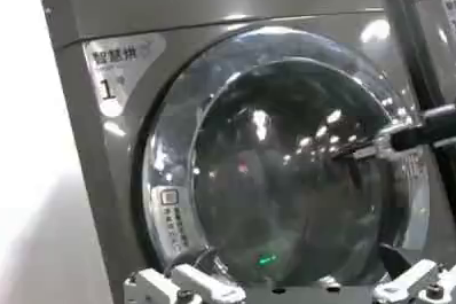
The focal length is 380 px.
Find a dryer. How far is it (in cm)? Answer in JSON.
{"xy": [230, 62], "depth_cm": 63.4}
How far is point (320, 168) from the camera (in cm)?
74.7
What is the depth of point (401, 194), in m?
0.729
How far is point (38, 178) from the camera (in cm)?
123.1
